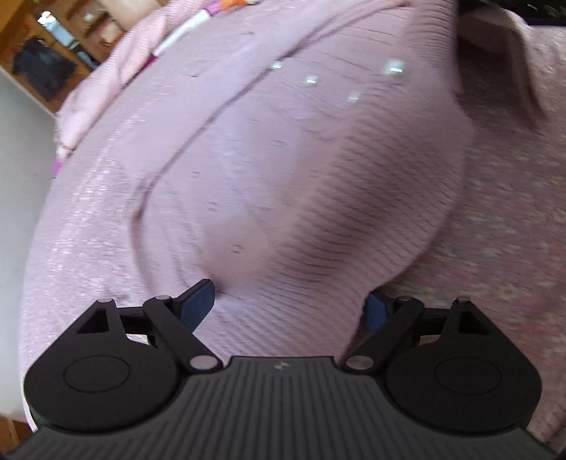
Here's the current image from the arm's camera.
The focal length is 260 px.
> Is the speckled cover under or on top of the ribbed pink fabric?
Under
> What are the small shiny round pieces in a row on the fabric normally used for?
fastening clothing
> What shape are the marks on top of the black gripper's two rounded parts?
They are oval outlines.
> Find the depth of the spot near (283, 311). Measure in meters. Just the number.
0.139
